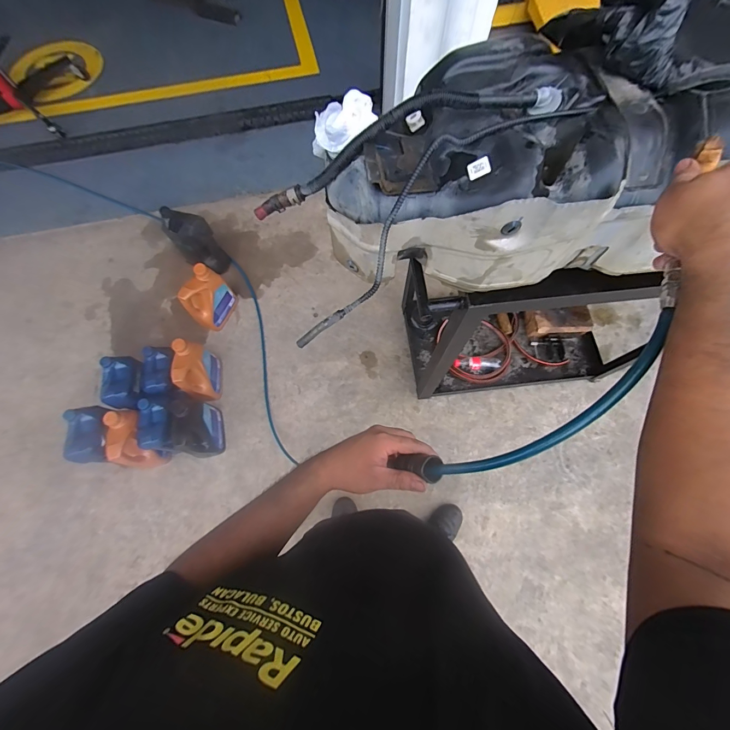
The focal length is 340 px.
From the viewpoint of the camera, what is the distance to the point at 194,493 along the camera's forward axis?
1.430m

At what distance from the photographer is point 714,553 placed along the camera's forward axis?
0.756 feet

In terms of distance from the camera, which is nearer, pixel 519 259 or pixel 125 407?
pixel 519 259

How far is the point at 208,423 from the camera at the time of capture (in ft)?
4.553

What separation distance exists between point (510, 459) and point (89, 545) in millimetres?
1810

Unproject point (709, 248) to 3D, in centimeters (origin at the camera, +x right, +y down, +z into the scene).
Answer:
(26.9, -9.1, 26.7)

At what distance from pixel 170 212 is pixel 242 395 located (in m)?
0.871

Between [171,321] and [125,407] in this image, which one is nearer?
[125,407]

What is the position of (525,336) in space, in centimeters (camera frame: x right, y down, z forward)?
(71.6, -12.6, 152.2)

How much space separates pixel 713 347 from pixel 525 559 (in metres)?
1.341

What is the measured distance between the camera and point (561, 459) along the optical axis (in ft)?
4.635

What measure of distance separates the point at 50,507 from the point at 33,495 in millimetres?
91

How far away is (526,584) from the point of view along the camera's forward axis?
1.322 meters

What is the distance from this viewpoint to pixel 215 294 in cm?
150.1

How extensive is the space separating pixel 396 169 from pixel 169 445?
126.1cm

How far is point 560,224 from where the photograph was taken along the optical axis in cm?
51.3

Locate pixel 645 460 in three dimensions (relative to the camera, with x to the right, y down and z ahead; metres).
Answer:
(0.233, 0.079, 0.283)

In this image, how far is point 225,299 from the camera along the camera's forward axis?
1.591 meters

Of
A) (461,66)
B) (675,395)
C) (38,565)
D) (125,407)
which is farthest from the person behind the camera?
(38,565)

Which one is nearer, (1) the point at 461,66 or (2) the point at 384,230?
(2) the point at 384,230

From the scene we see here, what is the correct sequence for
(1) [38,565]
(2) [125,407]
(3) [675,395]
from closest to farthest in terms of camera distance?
1. (3) [675,395]
2. (2) [125,407]
3. (1) [38,565]

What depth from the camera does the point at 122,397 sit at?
126.7 centimetres

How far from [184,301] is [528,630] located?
181.3cm
